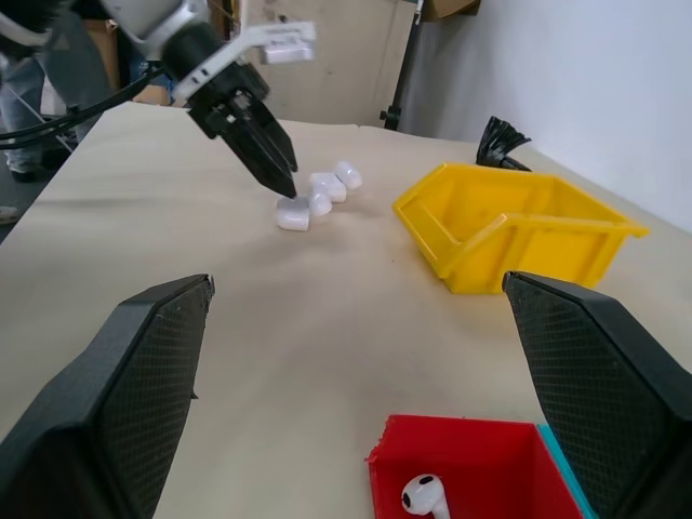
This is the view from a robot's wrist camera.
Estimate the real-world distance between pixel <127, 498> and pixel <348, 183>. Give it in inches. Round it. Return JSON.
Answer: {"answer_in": 18}
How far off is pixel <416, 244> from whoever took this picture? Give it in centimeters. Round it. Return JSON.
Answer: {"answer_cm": 43}
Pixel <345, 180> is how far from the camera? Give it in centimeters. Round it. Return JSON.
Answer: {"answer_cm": 49}
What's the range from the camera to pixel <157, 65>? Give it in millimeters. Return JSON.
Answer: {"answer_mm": 331}
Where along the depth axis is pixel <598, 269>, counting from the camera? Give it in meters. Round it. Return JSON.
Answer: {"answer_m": 0.38}
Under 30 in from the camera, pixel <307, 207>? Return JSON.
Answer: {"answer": true}
